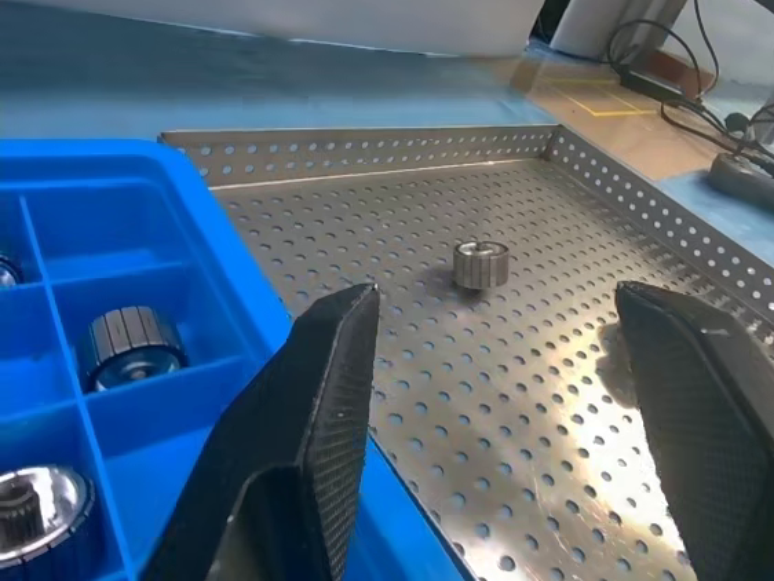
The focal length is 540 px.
Prompt: Does the lone roller at (479,265) have a width larger than 3.3 inches? (yes/no)
Response: No.

Prompt: Guess how far the lone roller at (479,265) is from the lens.
Response: 12.8 inches.

